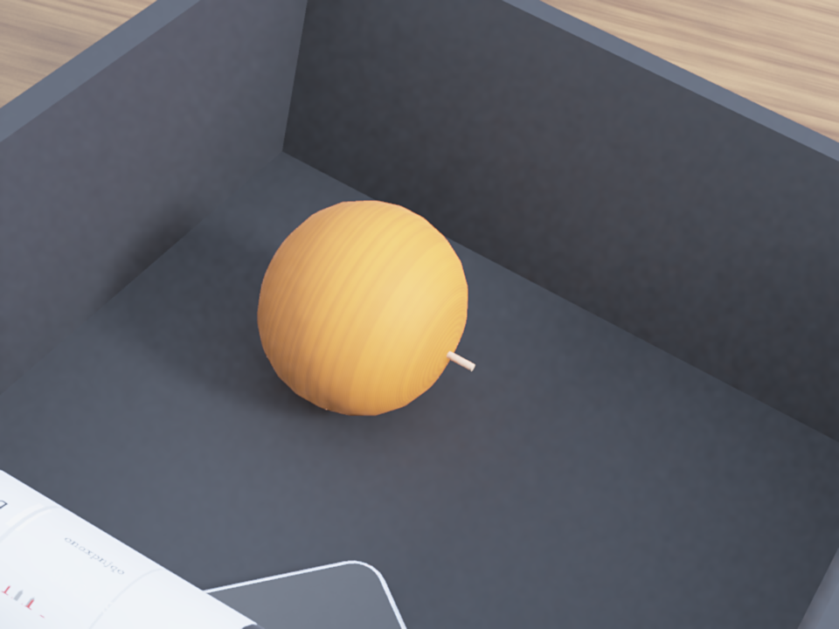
<question>If I'm looking through this camera, how far away is the spot at <642, 459>? (Unit: m) Round it.</question>
<answer>It's 0.64 m away.</answer>
<question>Would you say the spot at <429, 252> or the spot at <460, 236> is farther from the camera?</question>
<answer>I think the spot at <460, 236>.</answer>
<question>What distance is there between the spot at <119, 167> and the spot at <138, 556>? (Unit: m) Round it.</question>
<answer>It's about 0.17 m.</answer>
<question>Is the spot at <705, 509> more in the foreground than the spot at <138, 556>? True or false?</question>
<answer>False</answer>
<question>Work out how far the spot at <119, 167> is from the camera's viewpoint. (Unit: m) Round it.</question>
<answer>Roughly 0.60 m from the viewpoint.</answer>
